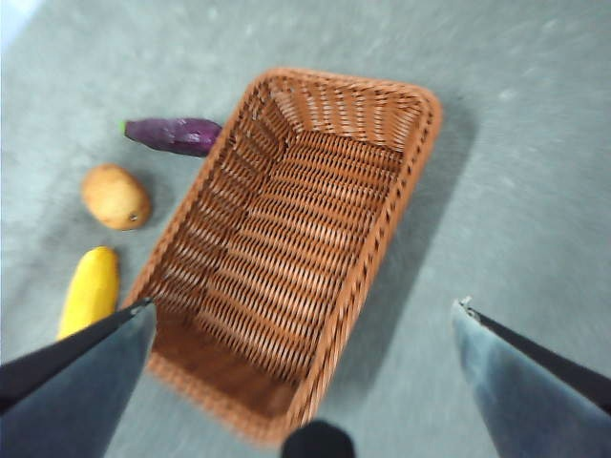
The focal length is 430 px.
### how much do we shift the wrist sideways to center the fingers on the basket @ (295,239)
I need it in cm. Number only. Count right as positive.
-1.5

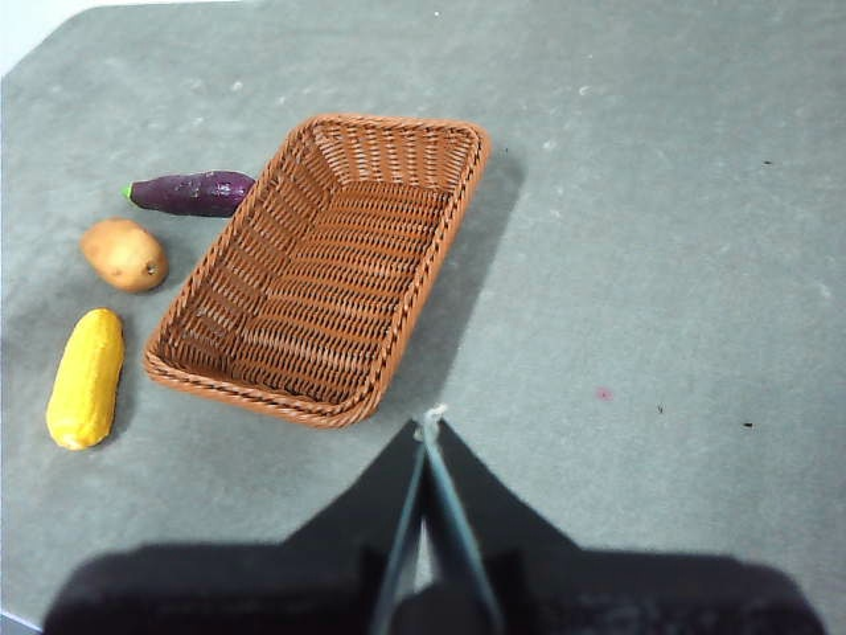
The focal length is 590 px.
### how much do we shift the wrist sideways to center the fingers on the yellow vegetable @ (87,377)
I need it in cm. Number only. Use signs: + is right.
-27.1

